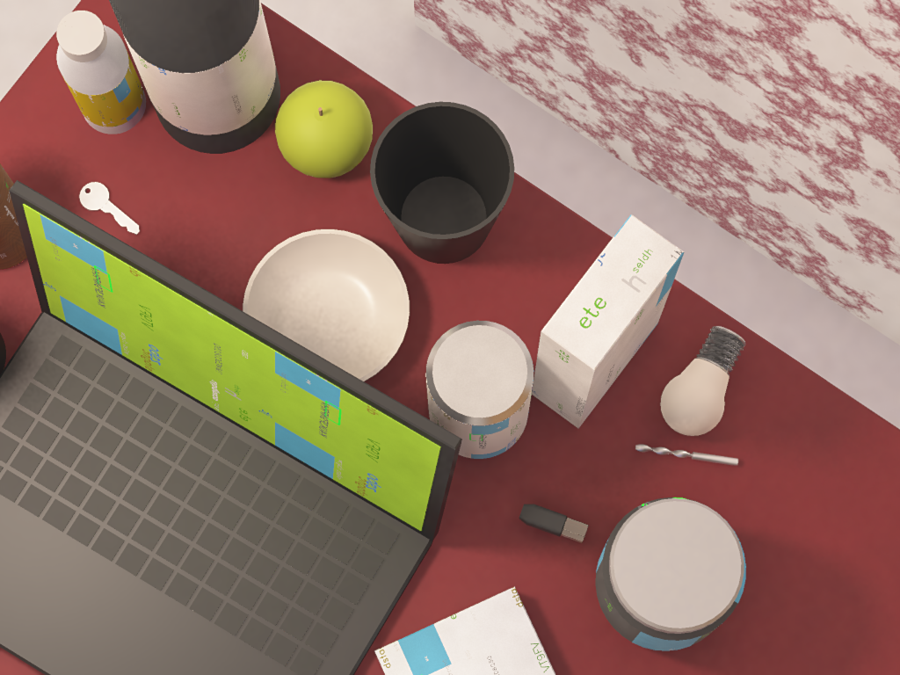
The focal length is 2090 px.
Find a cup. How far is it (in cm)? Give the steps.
Pixel: (442, 178)
Edge pixels: (403, 112), (486, 237)
Size in the image = sqrt((486 - 403)**2 + (237 - 112)**2) = 150 px
Real size ~ 9.7 cm
Distance from the camera = focal length * real size / size in the image = 2090 * 9.7 / 150 = 135.2 cm
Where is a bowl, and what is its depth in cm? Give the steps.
Pixel: (332, 299)
Edge pixels: (267, 253), (404, 333)
Size in the image = sqrt((404 - 267)**2 + (333 - 253)**2) = 159 px
Real size ~ 10.7 cm
Distance from the camera = focal length * real size / size in the image = 2090 * 10.7 / 159 = 140.6 cm
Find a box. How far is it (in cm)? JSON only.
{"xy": [605, 320], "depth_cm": 122.6}
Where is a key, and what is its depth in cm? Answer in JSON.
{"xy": [103, 204], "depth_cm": 142.7}
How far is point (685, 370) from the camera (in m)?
1.374
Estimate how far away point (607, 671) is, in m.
1.354
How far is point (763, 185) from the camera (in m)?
2.110
